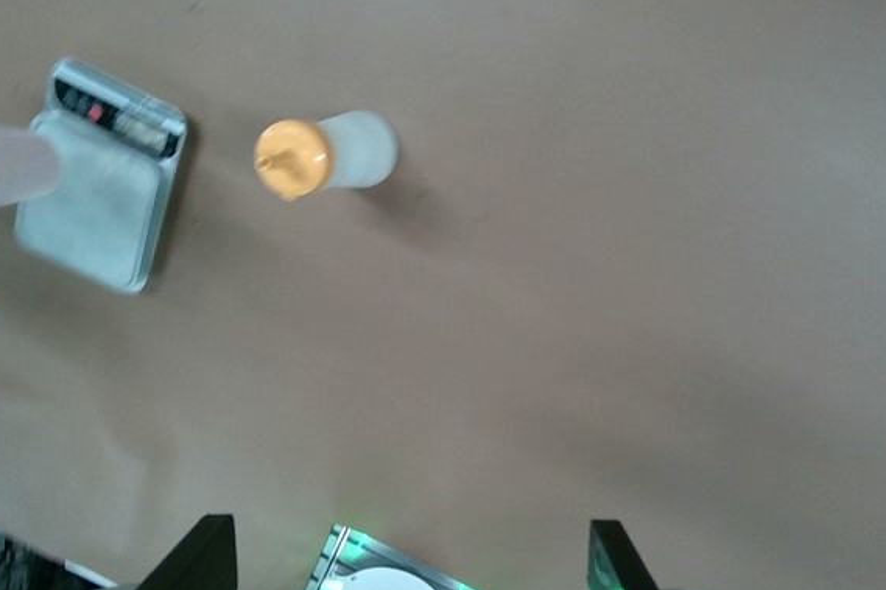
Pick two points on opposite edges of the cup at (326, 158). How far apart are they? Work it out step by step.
True span ≈ 4.8 cm
Edge pixels: (320, 122), (331, 188)
Span in the image = √((331 - 320)² + (188 - 122)²) = 67 px
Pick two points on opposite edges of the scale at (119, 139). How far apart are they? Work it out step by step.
True span ≈ 20.2 cm
Edge pixels: (71, 269), (122, 81)
Span in the image = √((122 - 71)² + (269 - 81)²) = 195 px
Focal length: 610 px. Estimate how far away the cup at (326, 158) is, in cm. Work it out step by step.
Distance = focal length · true span / span in the image = 610 · 4.8 / 67 = 43.7 cm
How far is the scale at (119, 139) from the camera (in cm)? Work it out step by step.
Distance = focal length · true span / span in the image = 610 · 20.2 / 195 = 63.2 cm
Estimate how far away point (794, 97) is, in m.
0.500
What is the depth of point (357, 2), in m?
0.539
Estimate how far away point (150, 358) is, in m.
0.693
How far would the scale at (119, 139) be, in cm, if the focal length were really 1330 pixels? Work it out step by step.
Distance = focal length · true span / span in the image = 1330 · 20.2 / 195 = 137.8 cm
